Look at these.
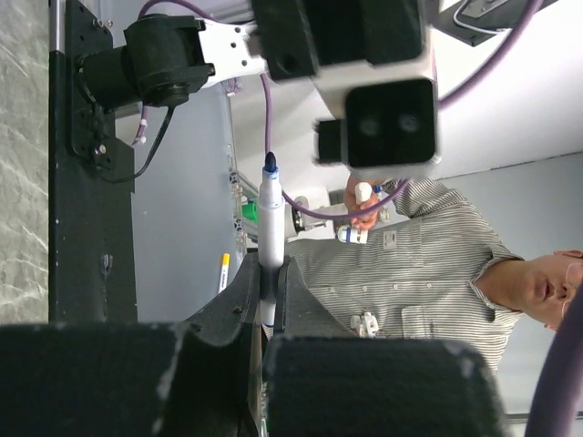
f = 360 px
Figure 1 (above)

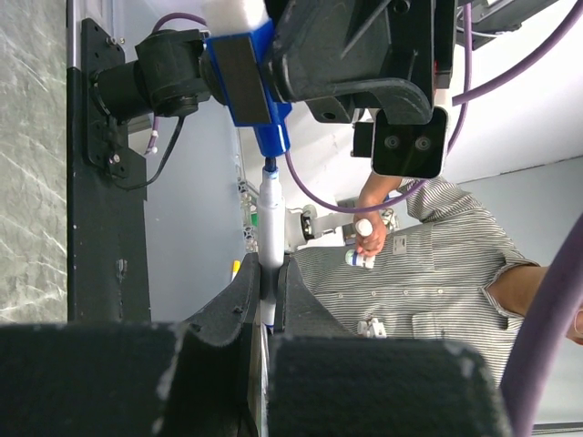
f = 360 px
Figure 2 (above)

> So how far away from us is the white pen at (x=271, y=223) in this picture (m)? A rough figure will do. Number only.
0.12
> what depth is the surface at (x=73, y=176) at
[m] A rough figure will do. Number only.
0.38
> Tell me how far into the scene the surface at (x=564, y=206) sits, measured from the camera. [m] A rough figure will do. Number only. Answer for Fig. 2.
2.31
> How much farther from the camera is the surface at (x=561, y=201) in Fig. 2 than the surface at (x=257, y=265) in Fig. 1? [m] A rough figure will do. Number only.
2.20
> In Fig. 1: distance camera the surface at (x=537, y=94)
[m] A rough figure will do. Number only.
1.61
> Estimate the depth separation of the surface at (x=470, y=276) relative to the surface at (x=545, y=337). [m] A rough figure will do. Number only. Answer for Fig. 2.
0.93
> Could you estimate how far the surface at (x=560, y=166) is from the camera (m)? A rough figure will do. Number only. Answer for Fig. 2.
2.38
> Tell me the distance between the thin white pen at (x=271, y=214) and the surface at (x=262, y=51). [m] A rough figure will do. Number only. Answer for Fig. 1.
0.07
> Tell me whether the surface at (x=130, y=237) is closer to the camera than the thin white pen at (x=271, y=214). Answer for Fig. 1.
No.
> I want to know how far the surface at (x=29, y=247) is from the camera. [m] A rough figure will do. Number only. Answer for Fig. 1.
0.32
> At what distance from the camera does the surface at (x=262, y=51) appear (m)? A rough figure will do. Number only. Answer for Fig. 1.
0.13
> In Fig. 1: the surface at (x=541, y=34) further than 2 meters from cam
No.
